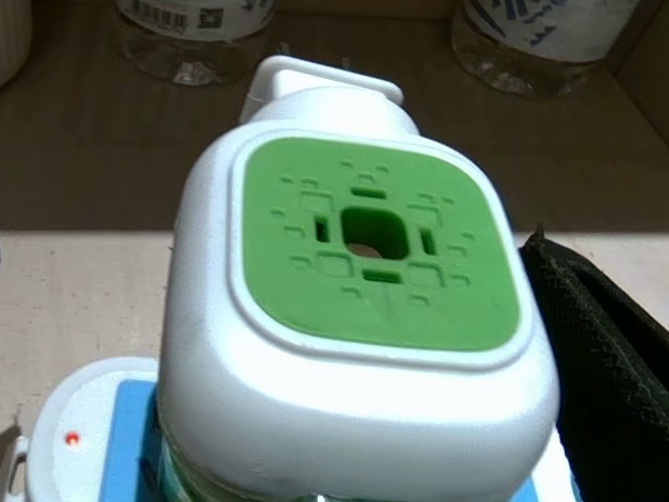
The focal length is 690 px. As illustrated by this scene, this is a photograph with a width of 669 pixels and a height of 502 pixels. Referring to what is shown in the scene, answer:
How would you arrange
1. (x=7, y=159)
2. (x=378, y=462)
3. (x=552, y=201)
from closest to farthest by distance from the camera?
1. (x=378, y=462)
2. (x=7, y=159)
3. (x=552, y=201)

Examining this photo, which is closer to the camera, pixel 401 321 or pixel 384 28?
pixel 401 321

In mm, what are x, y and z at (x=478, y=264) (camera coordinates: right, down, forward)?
(17, 2, 91)

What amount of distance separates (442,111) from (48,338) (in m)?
0.200

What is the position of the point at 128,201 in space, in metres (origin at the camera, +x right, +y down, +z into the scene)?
(-0.073, -0.018, 0.234)

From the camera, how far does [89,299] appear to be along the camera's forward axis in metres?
0.203

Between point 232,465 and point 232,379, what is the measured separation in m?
0.010

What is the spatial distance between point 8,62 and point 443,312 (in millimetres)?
233

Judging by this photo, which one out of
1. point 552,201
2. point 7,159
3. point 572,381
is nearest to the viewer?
point 572,381

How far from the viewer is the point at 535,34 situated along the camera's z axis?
308 millimetres

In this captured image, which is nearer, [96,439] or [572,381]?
[572,381]

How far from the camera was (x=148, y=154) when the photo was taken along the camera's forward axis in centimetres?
25.2

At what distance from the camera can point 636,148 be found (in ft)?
1.073

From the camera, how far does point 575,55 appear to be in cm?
31.6

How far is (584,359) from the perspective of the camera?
101 mm

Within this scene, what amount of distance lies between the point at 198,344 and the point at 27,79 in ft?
0.759

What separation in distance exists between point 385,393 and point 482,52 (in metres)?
0.277

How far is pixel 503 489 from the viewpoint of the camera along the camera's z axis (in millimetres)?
83

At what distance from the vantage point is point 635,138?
13.12 inches

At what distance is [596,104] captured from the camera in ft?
1.134

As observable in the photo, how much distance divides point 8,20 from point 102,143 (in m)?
0.060

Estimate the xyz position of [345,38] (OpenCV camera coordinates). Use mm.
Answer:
(3, -102, 339)

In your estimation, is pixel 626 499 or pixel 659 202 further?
pixel 659 202
